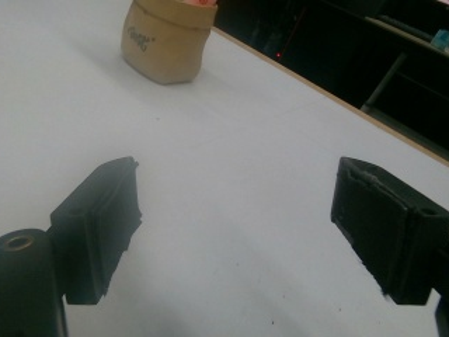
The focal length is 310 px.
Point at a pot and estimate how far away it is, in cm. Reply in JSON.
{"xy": [166, 40], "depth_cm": 26.9}
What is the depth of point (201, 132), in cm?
25.0
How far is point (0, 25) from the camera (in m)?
0.286
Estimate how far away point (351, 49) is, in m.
1.563
